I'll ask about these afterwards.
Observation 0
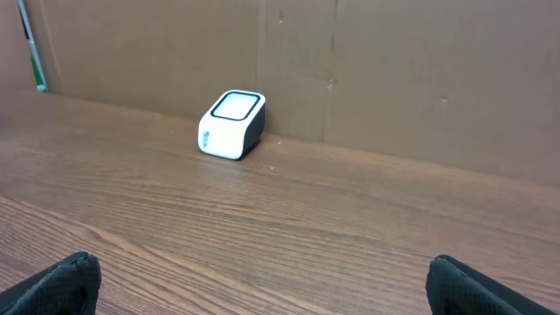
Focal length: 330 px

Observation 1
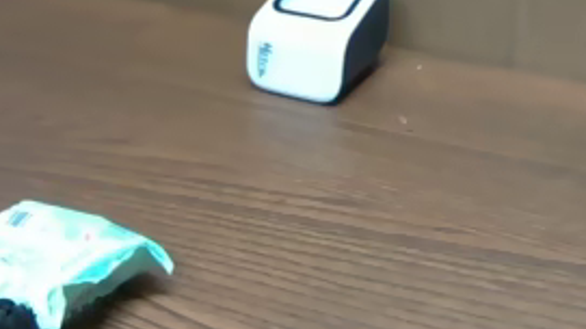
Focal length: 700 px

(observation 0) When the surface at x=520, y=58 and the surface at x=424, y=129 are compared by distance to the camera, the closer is the surface at x=520, y=58.
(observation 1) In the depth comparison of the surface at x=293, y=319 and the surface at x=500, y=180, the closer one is the surface at x=293, y=319.
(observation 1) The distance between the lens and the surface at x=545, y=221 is 42.2cm.
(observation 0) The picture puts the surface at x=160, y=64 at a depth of 73.9cm.
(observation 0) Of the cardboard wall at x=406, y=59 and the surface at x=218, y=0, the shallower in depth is the cardboard wall at x=406, y=59.
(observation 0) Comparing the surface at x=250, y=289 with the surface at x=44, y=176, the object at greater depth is the surface at x=44, y=176.
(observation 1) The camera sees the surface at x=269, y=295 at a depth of 38.3cm.
